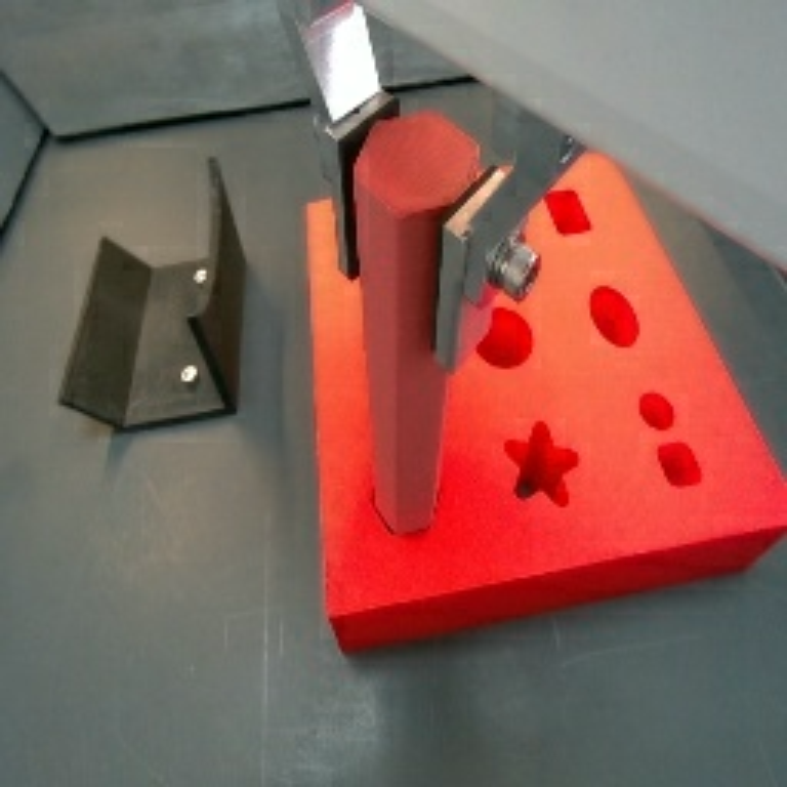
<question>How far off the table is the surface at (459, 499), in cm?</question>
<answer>5 centimetres</answer>
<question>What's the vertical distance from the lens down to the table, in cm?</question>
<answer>27 centimetres</answer>
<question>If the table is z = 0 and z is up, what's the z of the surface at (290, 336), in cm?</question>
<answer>0 centimetres</answer>
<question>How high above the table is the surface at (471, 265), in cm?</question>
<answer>19 centimetres</answer>
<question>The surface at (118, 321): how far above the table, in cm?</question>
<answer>2 centimetres</answer>
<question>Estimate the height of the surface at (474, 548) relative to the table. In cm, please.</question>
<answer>5 centimetres</answer>
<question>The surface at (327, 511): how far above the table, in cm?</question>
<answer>5 centimetres</answer>
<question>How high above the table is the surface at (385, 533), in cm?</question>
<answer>5 centimetres</answer>
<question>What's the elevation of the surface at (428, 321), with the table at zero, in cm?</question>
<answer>16 centimetres</answer>
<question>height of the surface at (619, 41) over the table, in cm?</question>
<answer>24 centimetres</answer>
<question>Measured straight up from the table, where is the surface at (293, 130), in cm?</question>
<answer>0 centimetres</answer>
